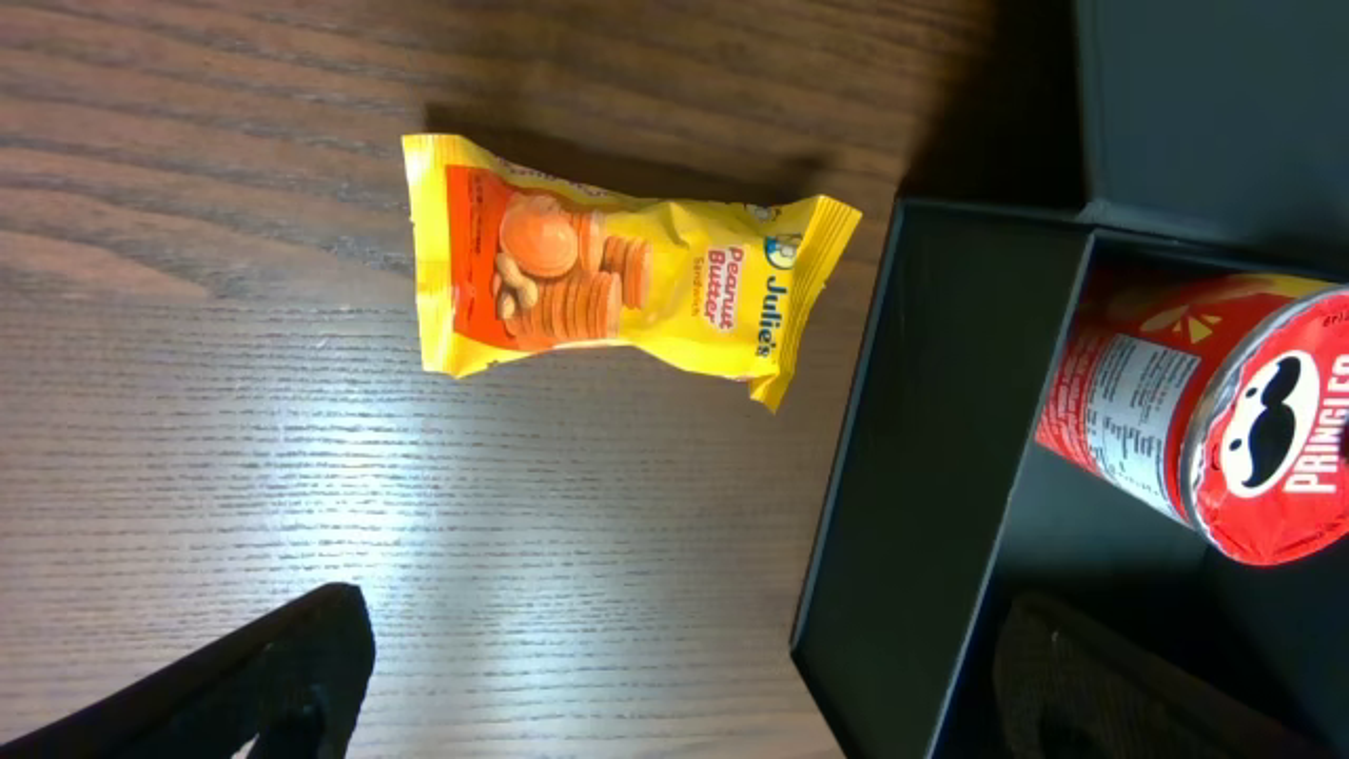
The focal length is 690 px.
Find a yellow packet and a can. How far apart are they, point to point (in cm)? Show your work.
Yellow packet: at (563, 264), depth ≈ 17.9 cm
Can: at (1196, 403), depth ≈ 15.9 cm
Offset in the image plane ≈ 15.6 cm
Depth offset = 17.9 - 15.9 = 2.0 cm
Total distance = √(offset in the image plane² + depth offset²) = √(15.6² + 2.0²) = 15.7 cm
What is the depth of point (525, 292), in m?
0.180
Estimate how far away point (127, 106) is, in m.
0.171
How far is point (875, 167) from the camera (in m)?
0.223
